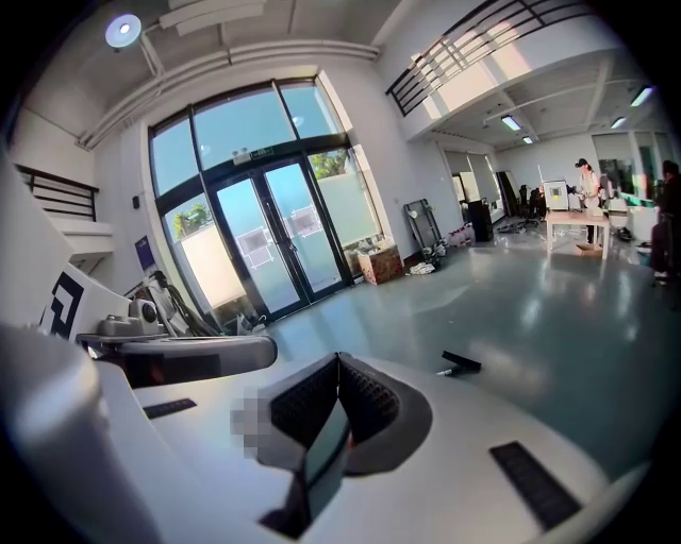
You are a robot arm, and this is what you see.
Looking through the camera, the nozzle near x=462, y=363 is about 0.81 m away.
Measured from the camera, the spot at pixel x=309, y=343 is 1.70 m away.
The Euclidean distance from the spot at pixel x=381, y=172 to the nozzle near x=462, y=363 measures 2.99 m.
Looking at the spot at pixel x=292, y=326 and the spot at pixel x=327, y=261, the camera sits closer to the spot at pixel x=292, y=326.
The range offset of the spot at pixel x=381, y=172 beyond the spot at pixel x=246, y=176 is 0.45 m.
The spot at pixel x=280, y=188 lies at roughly 2.35 m from the camera.
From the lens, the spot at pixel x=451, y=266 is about 2.24 m away.
